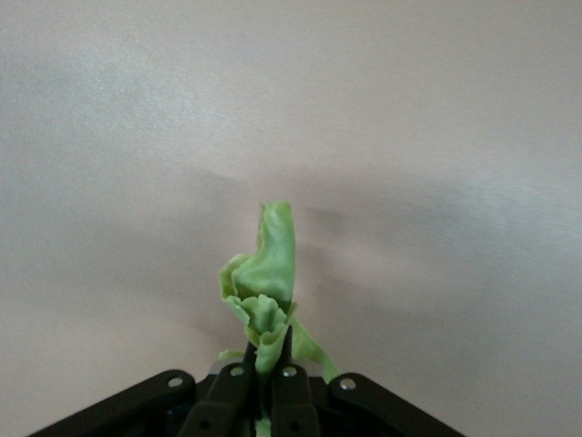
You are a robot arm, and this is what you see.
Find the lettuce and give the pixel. (265, 291)
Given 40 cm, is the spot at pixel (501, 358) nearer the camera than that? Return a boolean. True
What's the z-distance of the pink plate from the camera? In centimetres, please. No pink plate visible.
